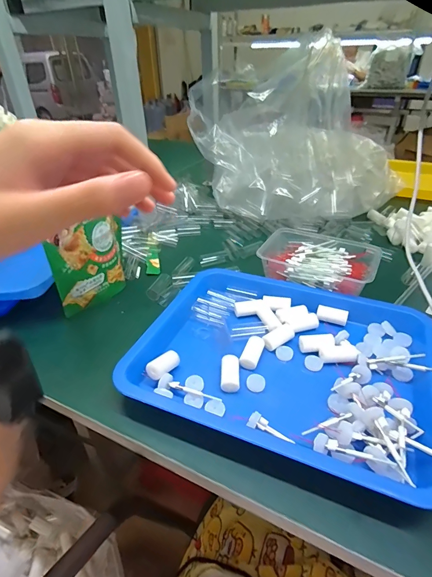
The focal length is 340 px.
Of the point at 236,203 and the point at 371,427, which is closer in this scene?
the point at 371,427

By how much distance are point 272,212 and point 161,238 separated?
0.771ft

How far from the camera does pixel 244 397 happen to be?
0.371 metres

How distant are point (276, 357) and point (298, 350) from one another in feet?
0.104

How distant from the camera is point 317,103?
72.3cm

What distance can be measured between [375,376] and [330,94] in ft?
2.001

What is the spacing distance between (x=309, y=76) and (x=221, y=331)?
1.909 feet

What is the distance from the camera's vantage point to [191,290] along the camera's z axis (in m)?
0.495

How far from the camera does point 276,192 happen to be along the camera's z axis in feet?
2.126

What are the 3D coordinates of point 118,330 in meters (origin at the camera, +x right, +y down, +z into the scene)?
(-0.138, 0.060, 0.480)

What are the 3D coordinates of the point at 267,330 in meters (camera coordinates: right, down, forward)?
(0.067, 0.054, 0.441)

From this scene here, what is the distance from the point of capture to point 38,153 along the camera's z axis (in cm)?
15.8

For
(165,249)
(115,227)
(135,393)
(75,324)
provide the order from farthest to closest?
(165,249)
(115,227)
(75,324)
(135,393)

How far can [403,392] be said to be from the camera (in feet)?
1.227

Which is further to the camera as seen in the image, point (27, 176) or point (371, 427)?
point (371, 427)

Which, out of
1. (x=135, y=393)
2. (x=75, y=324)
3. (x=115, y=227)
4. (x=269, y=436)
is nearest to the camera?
(x=269, y=436)

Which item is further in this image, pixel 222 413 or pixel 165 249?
pixel 165 249

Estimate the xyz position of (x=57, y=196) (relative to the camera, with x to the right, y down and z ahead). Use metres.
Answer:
(-0.071, -0.041, 0.151)

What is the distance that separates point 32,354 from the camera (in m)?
0.406

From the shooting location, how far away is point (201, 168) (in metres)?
1.096

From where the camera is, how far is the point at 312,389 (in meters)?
0.378

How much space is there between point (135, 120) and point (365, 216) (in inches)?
20.74

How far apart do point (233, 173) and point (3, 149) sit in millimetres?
586
